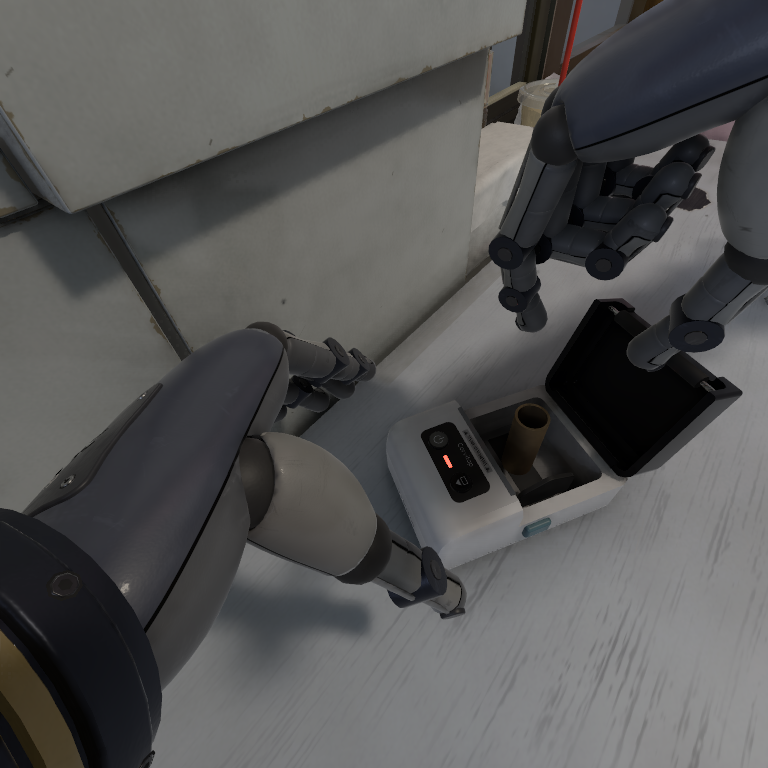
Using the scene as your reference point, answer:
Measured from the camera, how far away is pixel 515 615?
219mm

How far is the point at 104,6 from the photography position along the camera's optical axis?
0.361 feet

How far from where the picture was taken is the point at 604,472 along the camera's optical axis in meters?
0.23

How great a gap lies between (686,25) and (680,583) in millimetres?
253

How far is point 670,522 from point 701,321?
0.16 meters

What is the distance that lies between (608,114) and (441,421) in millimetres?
167

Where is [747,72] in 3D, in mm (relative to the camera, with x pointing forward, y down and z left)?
(91, -71, -83)

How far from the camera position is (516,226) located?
0.15 m

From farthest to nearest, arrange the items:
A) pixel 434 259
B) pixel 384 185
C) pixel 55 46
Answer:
1. pixel 434 259
2. pixel 384 185
3. pixel 55 46

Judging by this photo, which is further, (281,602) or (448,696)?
(281,602)

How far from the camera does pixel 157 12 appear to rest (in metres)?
0.12

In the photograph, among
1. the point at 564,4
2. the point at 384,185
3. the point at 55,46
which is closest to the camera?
the point at 55,46

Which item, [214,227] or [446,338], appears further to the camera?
[446,338]

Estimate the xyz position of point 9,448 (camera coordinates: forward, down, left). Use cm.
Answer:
(16.2, 2.6, 15.2)

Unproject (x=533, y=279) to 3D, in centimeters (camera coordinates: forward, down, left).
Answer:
(17.4, -4.6, -6.5)

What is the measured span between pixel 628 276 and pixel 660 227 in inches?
12.44

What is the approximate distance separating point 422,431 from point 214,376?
15.5 cm

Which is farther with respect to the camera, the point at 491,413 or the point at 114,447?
the point at 491,413

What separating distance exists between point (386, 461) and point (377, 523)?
6.45 inches

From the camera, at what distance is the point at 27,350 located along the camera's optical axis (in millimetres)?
152

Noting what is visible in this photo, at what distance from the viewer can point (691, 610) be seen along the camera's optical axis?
21.5 cm

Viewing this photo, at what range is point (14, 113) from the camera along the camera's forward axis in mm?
106

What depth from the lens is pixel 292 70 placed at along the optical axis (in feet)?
0.52
